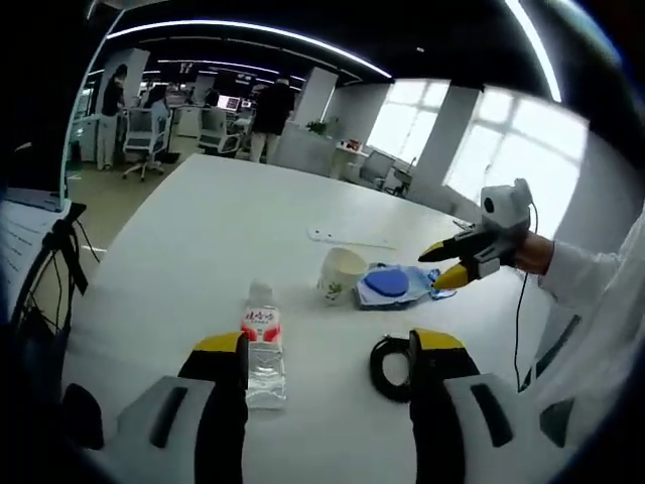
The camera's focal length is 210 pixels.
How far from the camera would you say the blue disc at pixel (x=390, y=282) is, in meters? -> It's 0.440 m away.
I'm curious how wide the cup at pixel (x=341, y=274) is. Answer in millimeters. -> I'd estimate 59 mm.
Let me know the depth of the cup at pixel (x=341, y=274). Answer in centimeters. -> Somewhere near 31.4 cm.
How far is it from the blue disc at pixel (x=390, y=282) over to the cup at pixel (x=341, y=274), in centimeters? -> Somewhere around 17.6 cm.
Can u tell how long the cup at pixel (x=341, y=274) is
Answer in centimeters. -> 9.5 cm end to end.
